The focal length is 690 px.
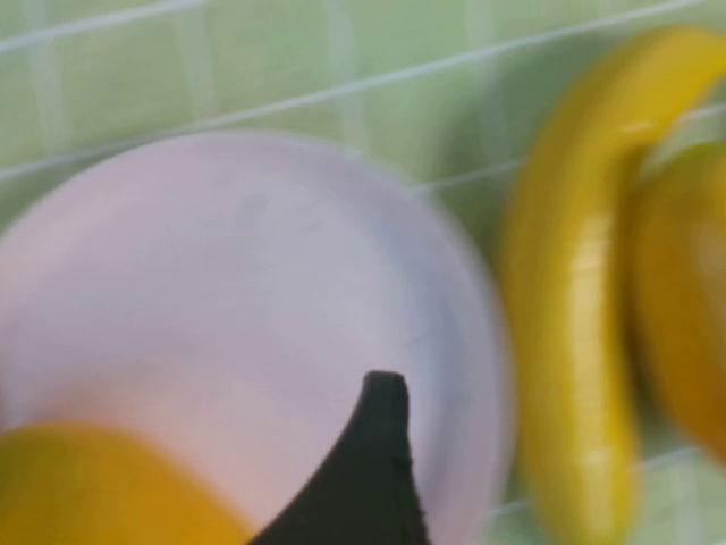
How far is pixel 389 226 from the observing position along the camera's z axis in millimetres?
233

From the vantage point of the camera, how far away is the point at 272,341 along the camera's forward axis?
0.790 ft

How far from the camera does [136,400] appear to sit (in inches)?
9.30

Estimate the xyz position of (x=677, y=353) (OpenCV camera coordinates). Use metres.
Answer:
(0.096, 0.020, 0.209)

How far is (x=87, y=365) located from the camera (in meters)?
0.234

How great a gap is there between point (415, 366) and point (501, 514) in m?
0.064

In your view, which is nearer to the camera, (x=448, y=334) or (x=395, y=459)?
(x=395, y=459)

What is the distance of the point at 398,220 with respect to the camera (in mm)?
229

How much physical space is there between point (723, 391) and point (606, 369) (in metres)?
0.036

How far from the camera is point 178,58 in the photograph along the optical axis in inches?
9.36

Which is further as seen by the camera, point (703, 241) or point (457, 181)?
point (457, 181)

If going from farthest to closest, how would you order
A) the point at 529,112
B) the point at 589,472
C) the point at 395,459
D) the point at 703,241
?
the point at 529,112 > the point at 589,472 > the point at 703,241 > the point at 395,459

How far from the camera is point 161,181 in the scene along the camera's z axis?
22.9 centimetres

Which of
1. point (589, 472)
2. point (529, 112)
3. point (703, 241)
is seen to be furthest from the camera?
point (529, 112)

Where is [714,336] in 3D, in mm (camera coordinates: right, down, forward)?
(99, 14, 195)

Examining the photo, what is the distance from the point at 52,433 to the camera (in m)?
0.216

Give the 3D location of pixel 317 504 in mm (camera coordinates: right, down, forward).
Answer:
(-5, 23, 75)

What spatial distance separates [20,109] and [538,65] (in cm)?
18.0

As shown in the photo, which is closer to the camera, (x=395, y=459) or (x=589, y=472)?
(x=395, y=459)

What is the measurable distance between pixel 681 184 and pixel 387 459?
0.161m

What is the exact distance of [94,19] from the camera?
23.5 centimetres

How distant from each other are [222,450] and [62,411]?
0.055m

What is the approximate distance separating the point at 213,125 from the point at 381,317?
0.089m
